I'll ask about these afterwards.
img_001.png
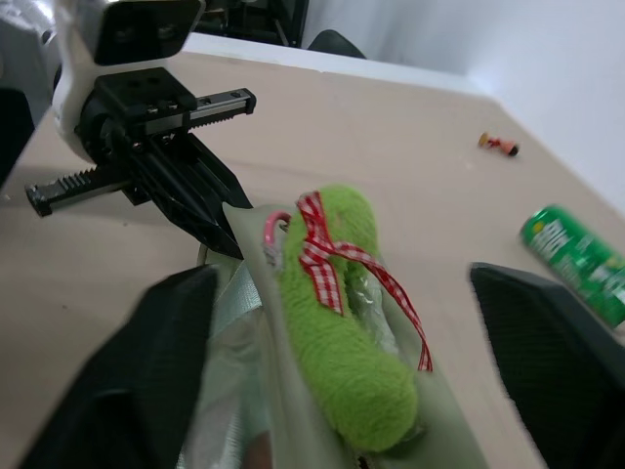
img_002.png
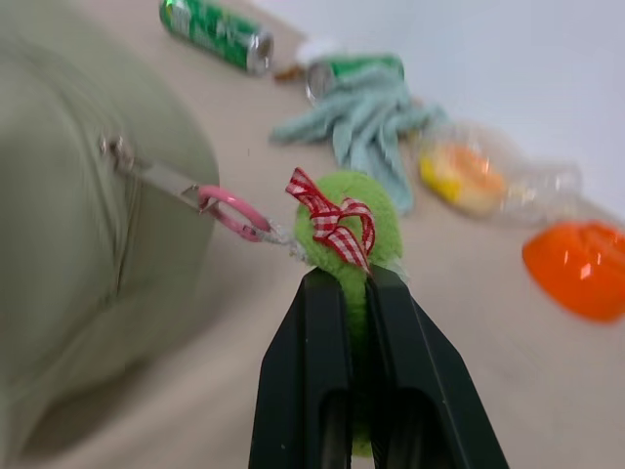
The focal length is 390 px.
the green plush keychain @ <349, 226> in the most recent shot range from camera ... 89 millimetres
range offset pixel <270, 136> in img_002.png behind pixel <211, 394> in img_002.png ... 202 millimetres
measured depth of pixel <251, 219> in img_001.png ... 136 millimetres
